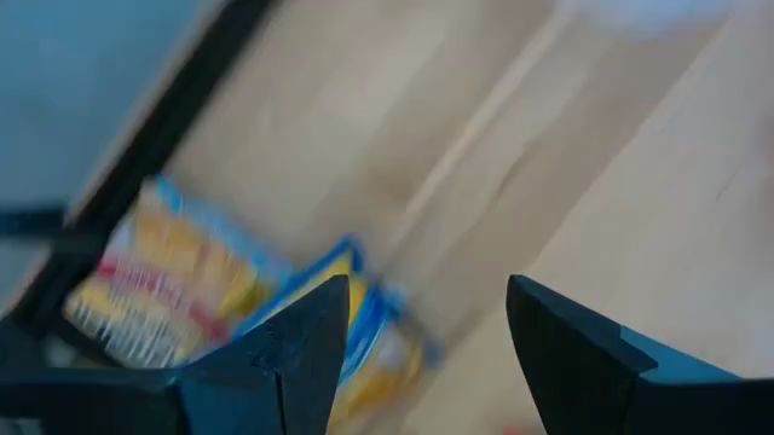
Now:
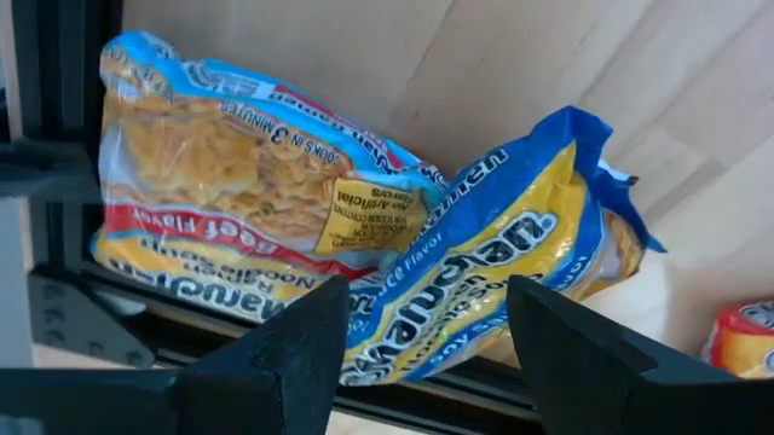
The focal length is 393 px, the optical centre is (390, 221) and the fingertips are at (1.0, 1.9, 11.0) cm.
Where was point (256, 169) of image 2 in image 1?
[196, 257]
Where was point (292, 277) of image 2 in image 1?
[194, 333]
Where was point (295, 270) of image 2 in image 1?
[198, 327]
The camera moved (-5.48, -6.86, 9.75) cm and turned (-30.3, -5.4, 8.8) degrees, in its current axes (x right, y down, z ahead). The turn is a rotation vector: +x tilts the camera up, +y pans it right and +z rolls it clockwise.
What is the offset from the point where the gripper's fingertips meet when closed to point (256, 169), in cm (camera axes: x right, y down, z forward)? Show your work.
Match in image 1: (196, 257)
Lens distortion: small
Corrected for the turn = (196, 257) rotated by (30.3, 5.4, -8.8) degrees = (219, 71)
Parallax in y = 71 - 169 = -98 px
Pixels from centre = 71 - 221 = -150 px
Depth = (focal length * move down - pixels from centre * move ahead) / parallax = (393 * (-6.86) - (-150) * 9.75) / (-98) = (-2695.98 - (-1462.5)) / (-98) = -1233.48 / (-98) = 12.6 cm
Right of the camera = (x - centre x) * depth / focal length = (256 - 390) * 12.6 / 393 = -4.3 cm
Down from the camera = (y - centre y) * depth / focal length = (169 - 221) * 12.6 / 393 = -1.7 cm
From the fingertips = (right, down, depth) - fingertips = (-4.3, -1.7, 12.6) - (1.0, 1.9, 11.0) = (-5.3, -3.6, 1.6) cm
Is that point where the fingertips would close? no
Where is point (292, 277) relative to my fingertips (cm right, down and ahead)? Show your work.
Match in image 1: (194, 333)
Lens distortion: small
Corrected for the turn = (194, 333) rotated by (30.3, 5.4, -8.8) degrees = (245, 145)
Parallax in y = 145 - 277 = -132 px
Pixels from centre = 145 - 221 = -76 px
Depth = (focal length * move down - pixels from centre * move ahead) / parallax = (393 * (-6.86) - (-76) * 9.75) / (-132) = (-2695.98 - (-741)) / (-132) = -1954.98 / (-132) = 14.8 cm
Right of the camera = (x - centre x) * depth / focal length = (292 - 390) * 14.8 / 393 = -3.7 cm
Down from the camera = (y - centre y) * depth / focal length = (277 - 221) * 14.8 / 393 = 2.1 cm
From the fingertips = (right, down, depth) - fingertips = (-3.7, 2.1, 14.8) - (1.0, 1.9, 11.0) = (-4.7, 0.2, 3.8) cm
Is that point where the fingertips would close? no
